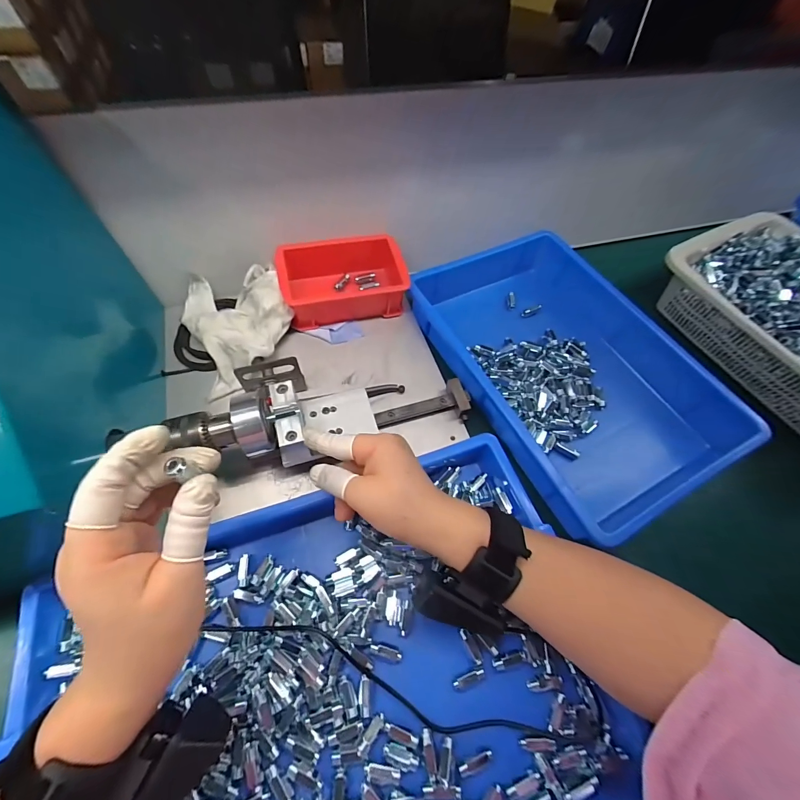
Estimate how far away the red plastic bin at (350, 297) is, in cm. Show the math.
Opposite edges: (280, 289), (407, 271)
True size ≈ 16.5 cm
Size in the image = √((407 − 280)² + (289 − 271)²) = 128 px
Focal length ≈ 350 px
Depth = focal length × true size ÷ size in the image = 350 × 16.5 ÷ 128 = 45.1 cm
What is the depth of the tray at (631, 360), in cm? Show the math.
Opposite edges: (500, 246), (680, 500)
True size ≈ 38.7 cm
Size in the image = √((680 − 500)² + (500 − 246)²) = 311 px
Depth = focal length × true size ÷ size in the image = 350 × 38.7 ÷ 311 = 43.6 cm
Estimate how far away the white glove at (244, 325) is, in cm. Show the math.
Opposite edges: (196, 276), (238, 391)
True size ≈ 14.4 cm
Size in the image = √((238 − 196)² + (391 − 276)²) = 122 px
Depth = focal length × true size ÷ size in the image = 350 × 14.4 ÷ 122 = 41.3 cm
